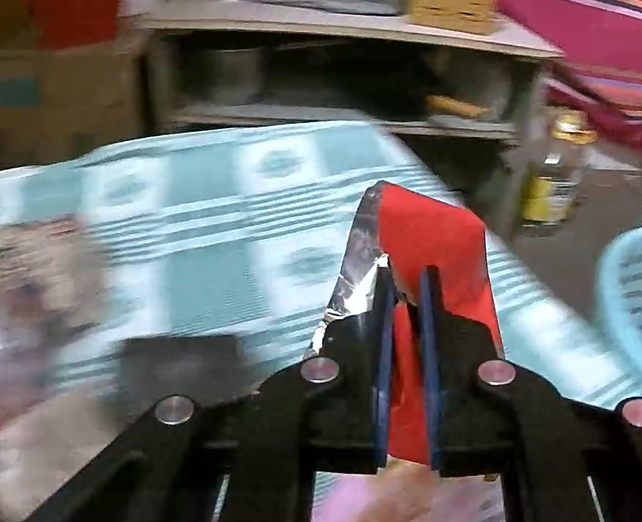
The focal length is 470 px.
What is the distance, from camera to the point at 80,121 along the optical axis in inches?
27.00

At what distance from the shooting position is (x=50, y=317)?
0.891 ft

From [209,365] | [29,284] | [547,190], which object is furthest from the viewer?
[547,190]

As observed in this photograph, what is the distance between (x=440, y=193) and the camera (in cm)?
43.7

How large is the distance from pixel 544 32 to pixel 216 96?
857 millimetres

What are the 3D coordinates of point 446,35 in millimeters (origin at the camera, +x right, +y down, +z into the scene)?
(209, -385, 710)

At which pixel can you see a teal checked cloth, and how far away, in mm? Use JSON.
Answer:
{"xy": [196, 201], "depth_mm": 420}

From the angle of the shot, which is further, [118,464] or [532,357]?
[532,357]

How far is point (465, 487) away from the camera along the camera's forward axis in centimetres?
22.4

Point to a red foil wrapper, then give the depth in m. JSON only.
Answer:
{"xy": [437, 246], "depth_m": 0.142}

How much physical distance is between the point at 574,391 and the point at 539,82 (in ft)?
2.318

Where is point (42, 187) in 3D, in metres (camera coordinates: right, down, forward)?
(-0.283, -0.057, 0.405)

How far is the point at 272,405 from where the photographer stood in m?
0.075

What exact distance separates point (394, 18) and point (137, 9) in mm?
527

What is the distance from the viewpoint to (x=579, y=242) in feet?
3.820

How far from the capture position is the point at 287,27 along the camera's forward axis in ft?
2.284

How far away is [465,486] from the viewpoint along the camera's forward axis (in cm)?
22.4

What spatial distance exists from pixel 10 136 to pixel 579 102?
1.468 meters

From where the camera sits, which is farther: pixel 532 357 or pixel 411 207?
pixel 532 357
